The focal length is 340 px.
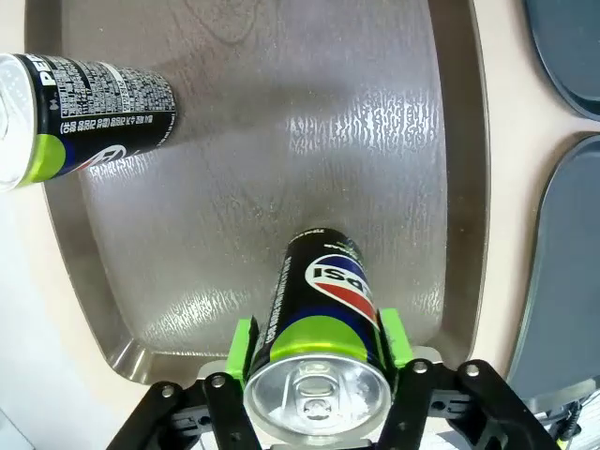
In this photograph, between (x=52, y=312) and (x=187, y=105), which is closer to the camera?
(x=187, y=105)

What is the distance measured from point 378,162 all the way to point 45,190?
22.4 centimetres

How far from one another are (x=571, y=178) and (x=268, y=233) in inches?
8.45

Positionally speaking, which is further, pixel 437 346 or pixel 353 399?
pixel 437 346

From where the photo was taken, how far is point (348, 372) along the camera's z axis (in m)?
0.10

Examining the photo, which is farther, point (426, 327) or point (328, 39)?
point (426, 327)

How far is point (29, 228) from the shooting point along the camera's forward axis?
227mm

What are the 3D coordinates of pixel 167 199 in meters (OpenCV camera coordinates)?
(-0.091, -0.028, 0.207)

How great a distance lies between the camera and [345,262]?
163 mm

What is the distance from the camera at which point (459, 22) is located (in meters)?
0.14

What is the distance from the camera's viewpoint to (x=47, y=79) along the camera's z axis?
0.08m

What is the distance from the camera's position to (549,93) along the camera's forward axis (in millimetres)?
166

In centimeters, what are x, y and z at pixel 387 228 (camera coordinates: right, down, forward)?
(5.0, -0.9, 20.6)

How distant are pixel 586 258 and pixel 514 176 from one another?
104 millimetres

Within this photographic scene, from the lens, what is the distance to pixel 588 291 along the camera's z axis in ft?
0.70

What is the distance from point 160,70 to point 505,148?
22.0 centimetres

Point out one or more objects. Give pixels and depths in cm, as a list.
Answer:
- brown tray (282,141): 18.9 cm
- upright Pepsi can (323,300): 12.4 cm

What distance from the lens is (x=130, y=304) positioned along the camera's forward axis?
9.56 inches
